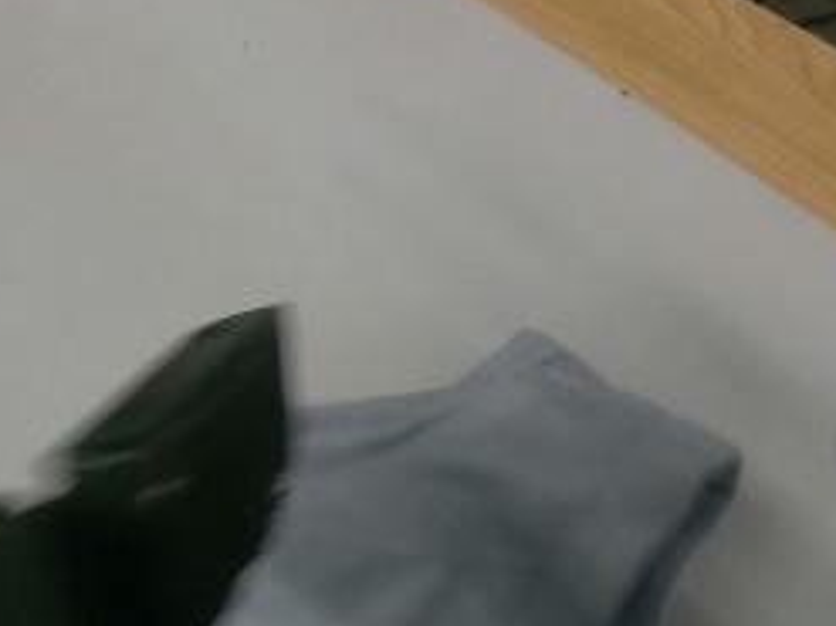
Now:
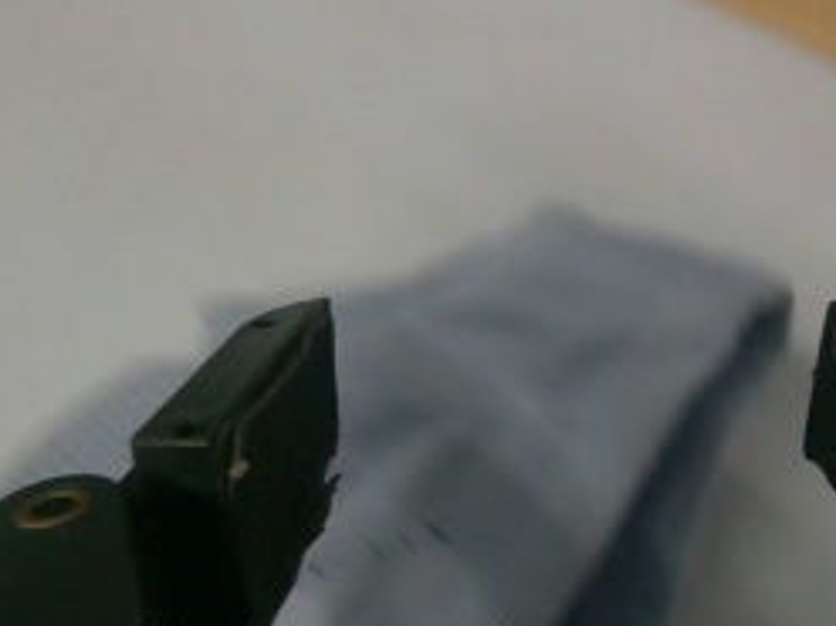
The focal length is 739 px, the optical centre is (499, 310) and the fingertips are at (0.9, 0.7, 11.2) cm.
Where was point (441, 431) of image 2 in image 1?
[415, 578]
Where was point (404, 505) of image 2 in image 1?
out of view
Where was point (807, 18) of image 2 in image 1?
[764, 137]
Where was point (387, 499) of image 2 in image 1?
out of view
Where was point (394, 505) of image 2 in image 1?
out of view
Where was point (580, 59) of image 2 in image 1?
[557, 171]
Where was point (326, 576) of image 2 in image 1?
out of view
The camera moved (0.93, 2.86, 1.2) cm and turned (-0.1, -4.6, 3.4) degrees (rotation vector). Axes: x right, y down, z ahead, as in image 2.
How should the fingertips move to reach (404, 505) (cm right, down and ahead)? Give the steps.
In image 1: out of view, so can't triangulate
Depth by eye ≈ 14.6 cm
Right of the camera = (x - centre x) · depth / focal length = (404 - 499) · 14.6 / 739 = -1.9 cm
Down from the camera = (y - centre y) · depth / focal length = (505 - 310) · 14.6 / 739 = 3.9 cm
Offset = (right, down, depth) - fingertips = (-1.9, 3.9, 14.6) - (0.9, 0.7, 11.2) = (-2.8, 3.2, 3.4) cm
Between the fingers? no
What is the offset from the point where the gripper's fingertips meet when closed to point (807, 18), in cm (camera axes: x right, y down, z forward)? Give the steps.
In image 1: (764, 137)
Lens distortion: small
With the camera's turn undone = (764, 137) rotated by (0.1, 4.6, -3.4) degrees = (822, 112)
Disparity in y = 112 - 18 = 94 px
Pixels from centre = 112 - 310 = -198 px
Depth = (focal length · move down - pixels from centre · move ahead) / disparity = (739 · 2.86 - (-198) · 1.2) / 94 = (2113.54 - (-237.6)) / 94 = 2351.14 / 94 = 25.0 cm
Right of the camera = (x - centre x) · depth / focal length = (807 - 499) · 25.0 / 739 = 10.4 cm
Down from the camera = (y - centre y) · depth / focal length = (18 - 310) · 25.0 / 739 = -9.9 cm
Offset = (right, down, depth) - fingertips = (10.4, -9.9, 25.0) - (0.9, 0.7, 11.2) = (9.5, -10.6, 13.8) cm
Between the fingers? no
